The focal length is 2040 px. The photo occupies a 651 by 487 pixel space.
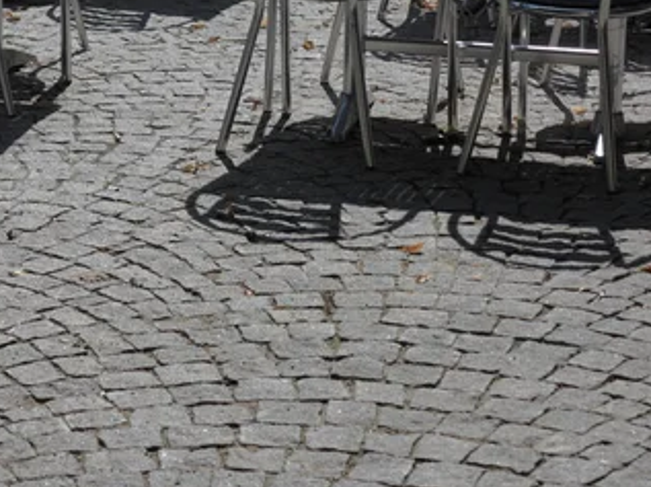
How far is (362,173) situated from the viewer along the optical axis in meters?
6.89

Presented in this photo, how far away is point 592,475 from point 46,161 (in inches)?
119

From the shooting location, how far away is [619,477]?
14.6 ft

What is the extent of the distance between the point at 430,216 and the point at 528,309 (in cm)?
93

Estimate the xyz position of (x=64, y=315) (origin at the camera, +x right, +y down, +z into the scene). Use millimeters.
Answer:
(-692, 191, 5402)

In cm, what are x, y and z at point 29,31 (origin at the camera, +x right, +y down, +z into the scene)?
(-133, -95, 914)

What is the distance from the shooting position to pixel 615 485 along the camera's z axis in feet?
14.4

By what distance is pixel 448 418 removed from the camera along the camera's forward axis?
4.76 metres

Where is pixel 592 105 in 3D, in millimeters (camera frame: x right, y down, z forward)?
(1036, -535, 7974)

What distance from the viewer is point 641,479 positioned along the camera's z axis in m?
4.44

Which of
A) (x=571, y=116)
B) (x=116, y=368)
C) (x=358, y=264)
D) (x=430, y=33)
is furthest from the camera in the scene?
(x=430, y=33)

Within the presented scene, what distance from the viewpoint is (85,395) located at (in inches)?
190

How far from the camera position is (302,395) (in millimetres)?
4871

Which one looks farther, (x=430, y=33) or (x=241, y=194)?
(x=430, y=33)

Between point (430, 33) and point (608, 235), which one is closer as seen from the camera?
point (608, 235)

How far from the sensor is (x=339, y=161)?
7040mm

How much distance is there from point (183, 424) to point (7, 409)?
423mm

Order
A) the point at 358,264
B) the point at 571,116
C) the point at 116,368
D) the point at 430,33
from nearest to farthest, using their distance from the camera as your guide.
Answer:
1. the point at 116,368
2. the point at 358,264
3. the point at 571,116
4. the point at 430,33

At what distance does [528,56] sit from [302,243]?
1.36m

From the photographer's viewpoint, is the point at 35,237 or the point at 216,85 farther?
the point at 216,85

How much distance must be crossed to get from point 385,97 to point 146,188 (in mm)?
1614

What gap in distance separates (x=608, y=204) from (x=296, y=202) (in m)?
1.00

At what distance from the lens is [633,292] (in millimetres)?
5697
